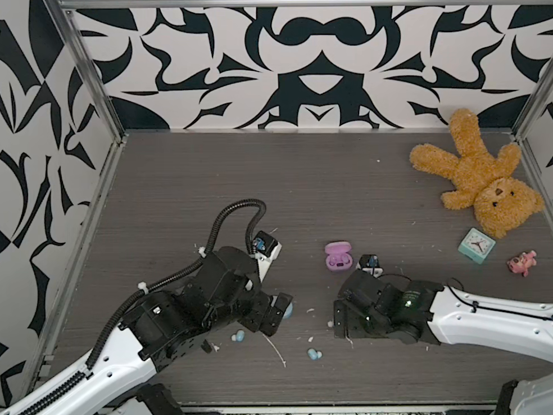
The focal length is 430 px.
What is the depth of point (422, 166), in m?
1.105
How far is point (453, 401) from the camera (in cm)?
79.9
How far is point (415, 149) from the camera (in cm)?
111.6
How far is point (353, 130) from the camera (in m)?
1.294
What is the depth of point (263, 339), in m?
0.868
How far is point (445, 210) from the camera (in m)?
1.068
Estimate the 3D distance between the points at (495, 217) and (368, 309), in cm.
49.1
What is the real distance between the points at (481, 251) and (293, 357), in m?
0.487
